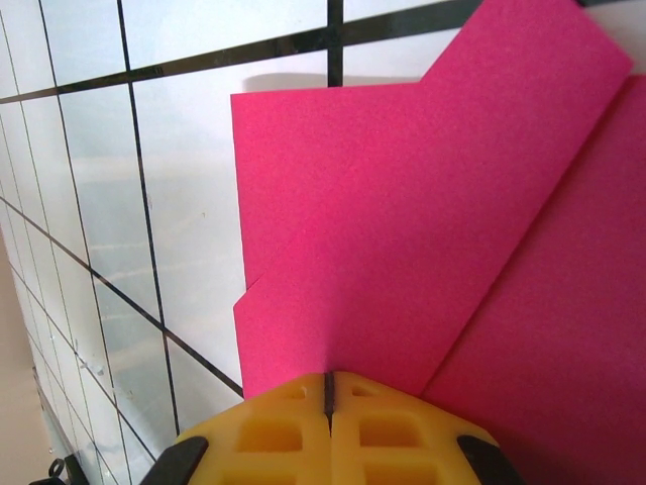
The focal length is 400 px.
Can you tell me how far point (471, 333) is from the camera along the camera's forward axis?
2.65 inches

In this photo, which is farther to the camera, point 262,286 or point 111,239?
point 111,239

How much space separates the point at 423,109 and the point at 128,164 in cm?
13.3

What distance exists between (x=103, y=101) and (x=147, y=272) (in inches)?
2.85

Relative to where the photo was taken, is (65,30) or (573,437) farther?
(65,30)

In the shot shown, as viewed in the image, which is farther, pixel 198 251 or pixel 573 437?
pixel 198 251

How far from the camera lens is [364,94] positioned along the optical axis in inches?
2.76

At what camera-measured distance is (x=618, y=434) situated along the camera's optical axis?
0.055m

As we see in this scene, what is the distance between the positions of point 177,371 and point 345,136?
137 mm

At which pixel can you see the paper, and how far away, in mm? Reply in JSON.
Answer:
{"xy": [424, 222], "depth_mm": 68}

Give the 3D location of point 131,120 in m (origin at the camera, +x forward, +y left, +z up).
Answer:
(0.147, 0.071, 0.047)

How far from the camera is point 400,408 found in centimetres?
7.1

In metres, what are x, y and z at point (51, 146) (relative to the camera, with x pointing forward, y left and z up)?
(0.239, 0.164, 0.061)

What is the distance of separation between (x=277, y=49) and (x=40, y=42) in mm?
198

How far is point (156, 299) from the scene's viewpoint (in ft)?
0.550

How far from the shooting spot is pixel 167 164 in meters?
0.134

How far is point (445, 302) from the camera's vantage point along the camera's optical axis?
2.72 inches

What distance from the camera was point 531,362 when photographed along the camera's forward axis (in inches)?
2.41
